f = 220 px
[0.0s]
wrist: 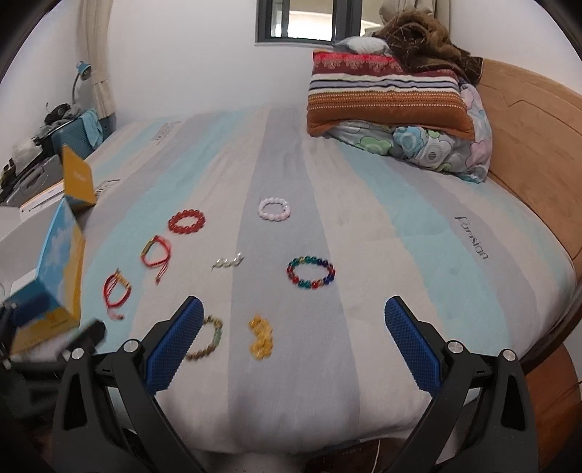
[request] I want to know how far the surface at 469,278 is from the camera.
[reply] Maybe 12.3in.
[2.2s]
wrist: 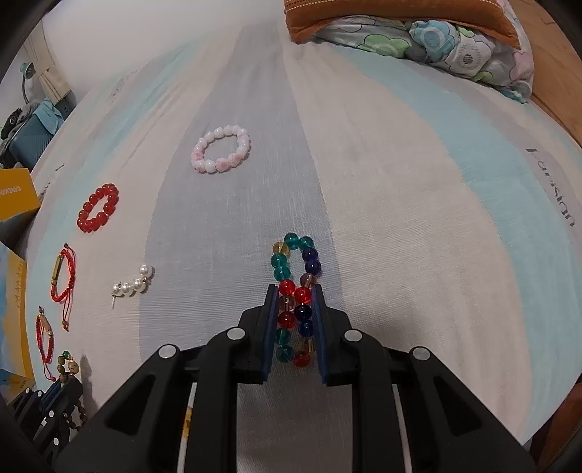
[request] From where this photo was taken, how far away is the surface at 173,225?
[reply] 6.5in.
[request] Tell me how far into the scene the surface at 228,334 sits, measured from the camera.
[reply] That's 2.9in.
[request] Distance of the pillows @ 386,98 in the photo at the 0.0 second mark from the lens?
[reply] Roughly 24.8in.
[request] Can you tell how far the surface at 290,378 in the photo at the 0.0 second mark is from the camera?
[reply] Maybe 8.3in.
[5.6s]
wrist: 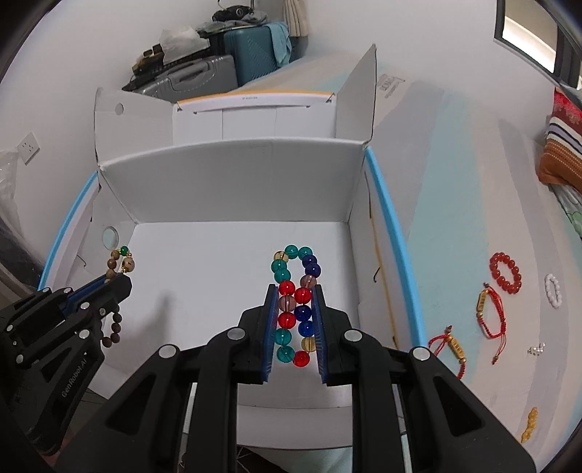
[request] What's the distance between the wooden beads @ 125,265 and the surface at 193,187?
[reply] It's about 5.3in.
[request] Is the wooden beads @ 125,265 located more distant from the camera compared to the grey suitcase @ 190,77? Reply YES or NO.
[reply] NO.
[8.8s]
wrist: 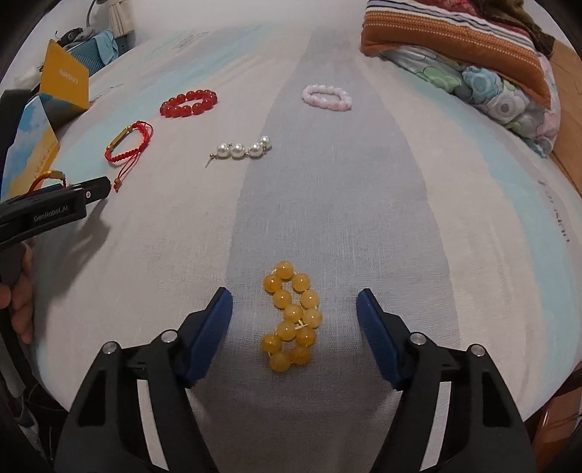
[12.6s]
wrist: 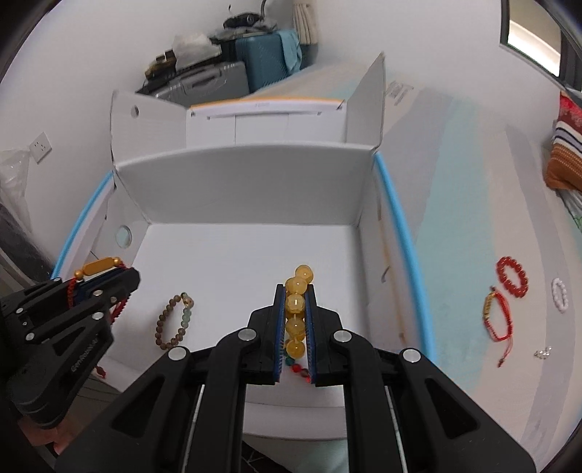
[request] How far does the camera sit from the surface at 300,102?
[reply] Estimated at 15.3in.
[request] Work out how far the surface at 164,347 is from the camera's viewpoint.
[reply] It's roughly 7.7in from the lens.
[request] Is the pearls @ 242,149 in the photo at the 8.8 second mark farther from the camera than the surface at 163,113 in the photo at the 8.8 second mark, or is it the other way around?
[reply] Probably the surface at 163,113 in the photo at the 8.8 second mark.
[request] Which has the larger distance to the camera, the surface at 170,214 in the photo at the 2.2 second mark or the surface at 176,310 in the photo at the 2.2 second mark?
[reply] That's the surface at 170,214 in the photo at the 2.2 second mark.
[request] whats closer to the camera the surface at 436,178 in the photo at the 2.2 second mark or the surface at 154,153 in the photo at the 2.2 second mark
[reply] The surface at 436,178 in the photo at the 2.2 second mark is the nearer one.
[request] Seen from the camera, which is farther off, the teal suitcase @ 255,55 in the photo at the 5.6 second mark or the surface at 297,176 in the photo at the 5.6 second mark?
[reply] The teal suitcase @ 255,55 in the photo at the 5.6 second mark is the more distant one.
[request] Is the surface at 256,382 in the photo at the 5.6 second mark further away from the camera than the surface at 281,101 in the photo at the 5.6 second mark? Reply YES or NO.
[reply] NO.
